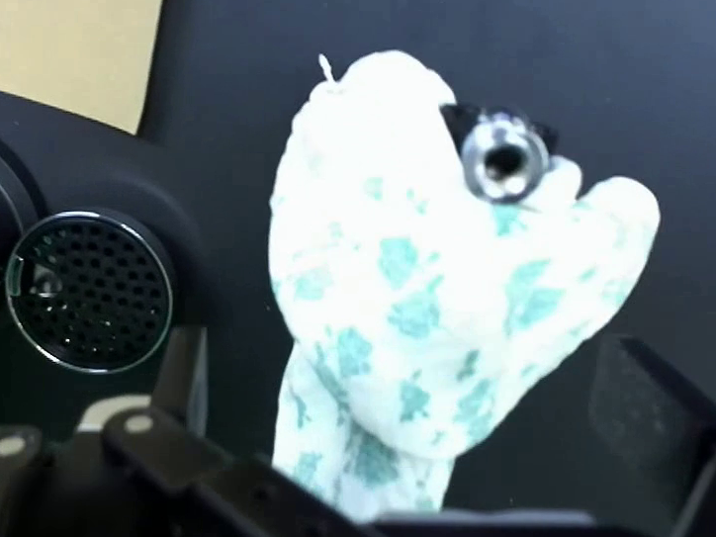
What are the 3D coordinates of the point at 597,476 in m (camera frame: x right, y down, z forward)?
(0.136, 0.120, 0.438)

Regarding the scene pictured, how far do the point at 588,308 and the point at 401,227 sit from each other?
4.9 centimetres

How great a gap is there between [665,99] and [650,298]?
4.01 inches

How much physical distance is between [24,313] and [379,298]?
0.262 m

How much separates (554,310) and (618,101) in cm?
21.7

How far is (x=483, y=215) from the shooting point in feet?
0.572

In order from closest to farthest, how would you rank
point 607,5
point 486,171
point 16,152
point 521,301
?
point 486,171 → point 521,301 → point 607,5 → point 16,152

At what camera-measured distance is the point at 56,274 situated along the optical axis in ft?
1.206

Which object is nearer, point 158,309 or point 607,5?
point 607,5

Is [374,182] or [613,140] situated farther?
[613,140]

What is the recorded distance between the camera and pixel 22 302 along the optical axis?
372 millimetres

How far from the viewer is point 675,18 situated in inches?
13.91

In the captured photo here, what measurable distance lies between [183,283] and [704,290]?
27.4 centimetres

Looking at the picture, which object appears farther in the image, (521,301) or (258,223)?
(258,223)

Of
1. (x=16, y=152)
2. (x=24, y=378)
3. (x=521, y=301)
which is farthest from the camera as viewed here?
(x=24, y=378)

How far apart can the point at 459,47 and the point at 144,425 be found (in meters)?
0.291

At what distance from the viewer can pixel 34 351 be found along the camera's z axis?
0.415 meters

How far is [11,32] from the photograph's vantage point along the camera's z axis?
1.149ft

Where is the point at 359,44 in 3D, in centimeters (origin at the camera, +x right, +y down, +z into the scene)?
(0.0, -10.9, 35.7)

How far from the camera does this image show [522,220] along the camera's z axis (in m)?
0.174

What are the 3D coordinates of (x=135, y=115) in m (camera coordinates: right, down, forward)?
(-0.113, -0.078, 0.360)

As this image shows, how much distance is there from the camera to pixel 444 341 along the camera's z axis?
18.7cm

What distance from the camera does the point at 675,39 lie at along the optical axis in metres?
0.356
